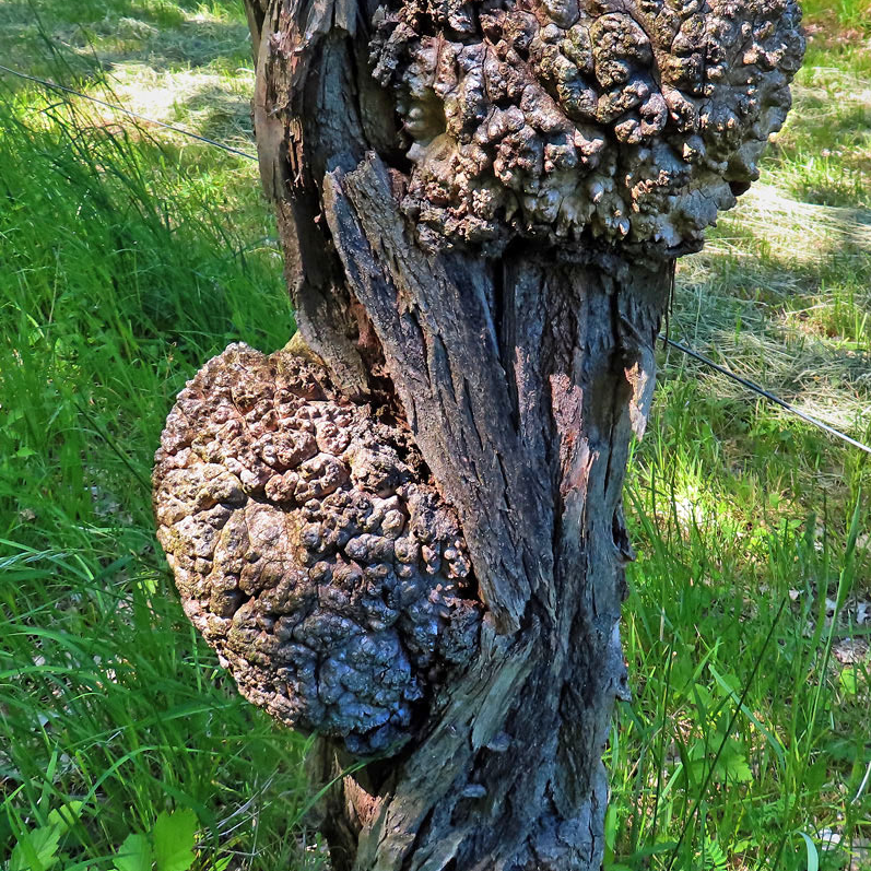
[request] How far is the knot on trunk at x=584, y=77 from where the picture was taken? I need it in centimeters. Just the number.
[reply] 61.8
